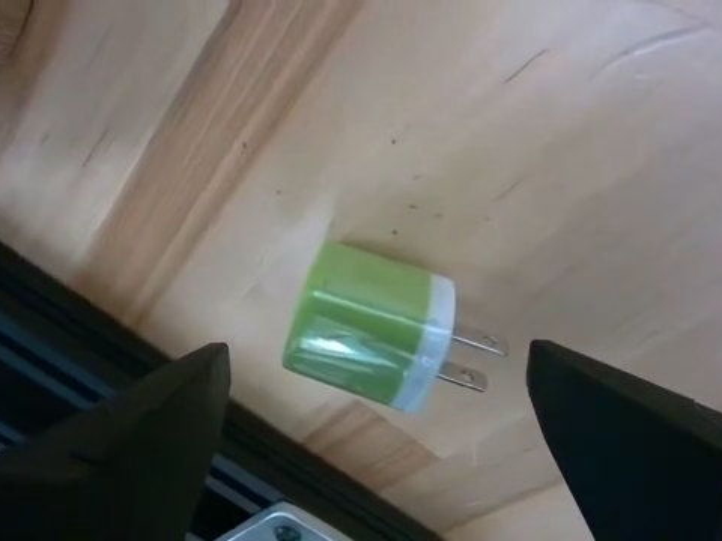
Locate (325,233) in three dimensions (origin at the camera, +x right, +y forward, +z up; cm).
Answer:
(-0.9, 12.5, 0.9)

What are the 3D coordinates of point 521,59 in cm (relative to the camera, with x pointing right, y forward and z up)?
(3.1, 9.8, 4.2)

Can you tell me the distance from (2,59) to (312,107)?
0.240ft

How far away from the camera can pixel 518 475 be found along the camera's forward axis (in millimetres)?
164

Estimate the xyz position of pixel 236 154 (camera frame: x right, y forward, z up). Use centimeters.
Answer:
(-3.0, 11.7, 2.8)

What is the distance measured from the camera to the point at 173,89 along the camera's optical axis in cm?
11.0

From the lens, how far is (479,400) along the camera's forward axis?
148mm

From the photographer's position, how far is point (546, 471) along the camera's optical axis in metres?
0.16

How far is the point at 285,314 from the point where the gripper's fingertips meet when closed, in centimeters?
4.2

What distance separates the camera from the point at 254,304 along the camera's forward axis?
14.1cm

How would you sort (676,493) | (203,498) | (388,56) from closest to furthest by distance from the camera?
(676,493) → (388,56) → (203,498)

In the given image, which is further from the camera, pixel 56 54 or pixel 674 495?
pixel 56 54

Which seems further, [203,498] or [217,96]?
[203,498]

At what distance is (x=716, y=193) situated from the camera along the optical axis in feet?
0.35

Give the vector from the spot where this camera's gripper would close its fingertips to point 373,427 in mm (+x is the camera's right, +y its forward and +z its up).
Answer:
(0, 52, -32)

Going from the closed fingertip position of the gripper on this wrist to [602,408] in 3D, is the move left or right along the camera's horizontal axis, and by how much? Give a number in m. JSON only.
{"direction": "right", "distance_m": 0.036}

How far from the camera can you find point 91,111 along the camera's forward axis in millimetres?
116

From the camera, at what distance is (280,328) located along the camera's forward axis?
0.474 feet

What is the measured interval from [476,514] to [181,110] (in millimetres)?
167

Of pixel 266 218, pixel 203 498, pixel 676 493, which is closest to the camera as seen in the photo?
pixel 676 493

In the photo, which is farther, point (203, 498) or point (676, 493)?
point (203, 498)

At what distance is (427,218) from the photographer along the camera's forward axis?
0.390 ft

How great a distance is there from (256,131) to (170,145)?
23 mm

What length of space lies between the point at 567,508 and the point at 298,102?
6.24 inches

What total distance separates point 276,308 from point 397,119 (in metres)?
0.06

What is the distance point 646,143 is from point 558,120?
18 millimetres

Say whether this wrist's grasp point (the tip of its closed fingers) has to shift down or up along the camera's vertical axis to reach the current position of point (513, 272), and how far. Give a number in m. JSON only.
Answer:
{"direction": "up", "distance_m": 0.020}
